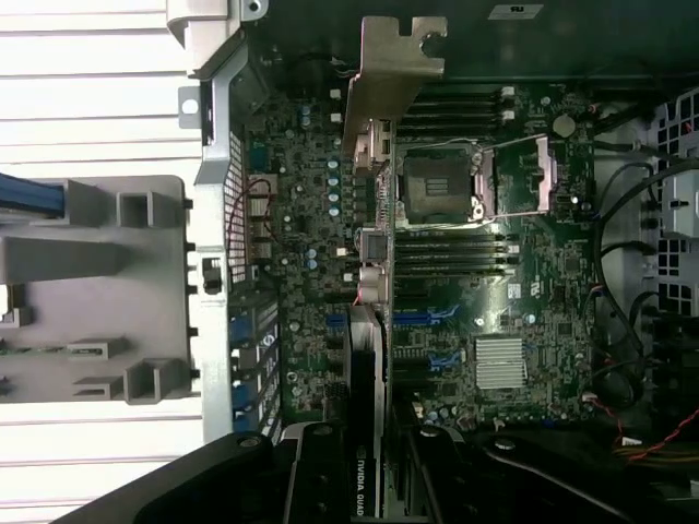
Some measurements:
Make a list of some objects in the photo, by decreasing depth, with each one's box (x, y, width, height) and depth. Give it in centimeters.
- green motherboard: [246, 85, 348, 345], 38.3 cm
- silver heat sink: [475, 337, 51, 53], 38.0 cm
- blue ram stick: [0, 174, 64, 43], 30.7 cm

